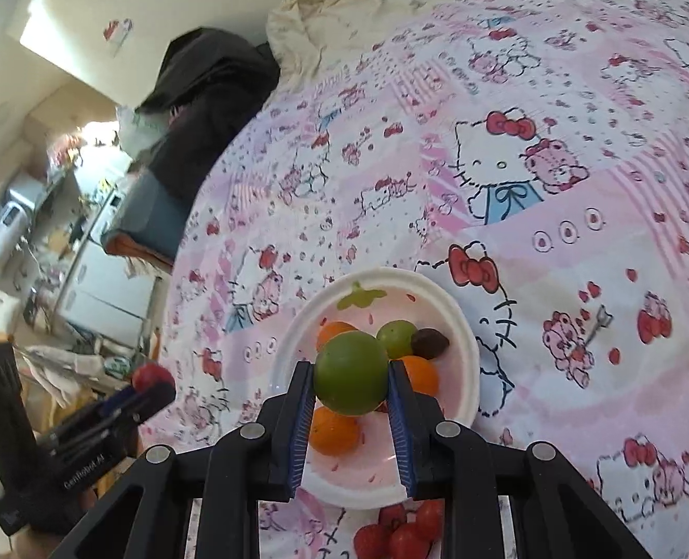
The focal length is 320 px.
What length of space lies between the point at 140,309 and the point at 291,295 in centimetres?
259.6

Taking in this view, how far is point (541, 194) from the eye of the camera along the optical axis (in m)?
0.21

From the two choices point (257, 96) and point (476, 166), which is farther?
point (257, 96)

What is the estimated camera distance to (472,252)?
225mm

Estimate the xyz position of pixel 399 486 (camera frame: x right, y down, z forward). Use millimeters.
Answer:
(37, 143, 185)

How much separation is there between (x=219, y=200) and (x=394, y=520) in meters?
0.53

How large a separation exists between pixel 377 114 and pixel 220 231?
0.30 meters

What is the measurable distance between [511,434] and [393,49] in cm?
62.8

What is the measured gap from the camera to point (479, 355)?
19.0cm

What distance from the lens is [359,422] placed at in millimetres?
248

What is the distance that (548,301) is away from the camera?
18.1cm

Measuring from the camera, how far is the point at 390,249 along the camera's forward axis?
0.949 feet

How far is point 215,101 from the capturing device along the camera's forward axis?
85.9 centimetres

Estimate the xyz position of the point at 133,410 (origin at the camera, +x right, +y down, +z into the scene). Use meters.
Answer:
(-0.137, 0.083, 0.160)

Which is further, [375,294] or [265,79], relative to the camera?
[265,79]

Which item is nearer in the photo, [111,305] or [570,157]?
[570,157]

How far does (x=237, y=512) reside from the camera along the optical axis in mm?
48
